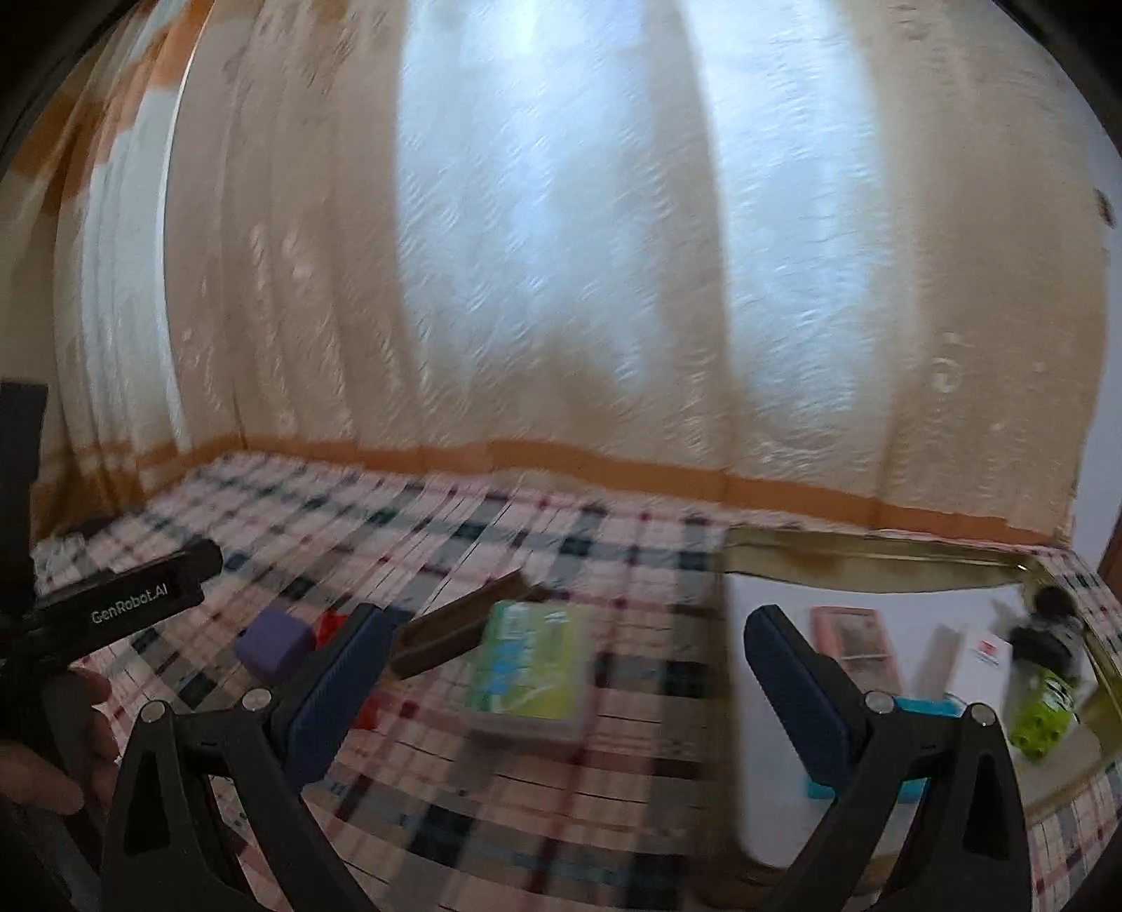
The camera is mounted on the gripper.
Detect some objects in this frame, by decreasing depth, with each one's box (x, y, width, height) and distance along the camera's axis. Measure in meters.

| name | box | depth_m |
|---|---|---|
| red object | [316, 609, 63, 121] | 0.196 |
| red object | [811, 606, 92, 89] | 0.180 |
| purple cube | [234, 608, 82, 78] | 0.176 |
| blue object | [282, 606, 126, 185] | 0.062 |

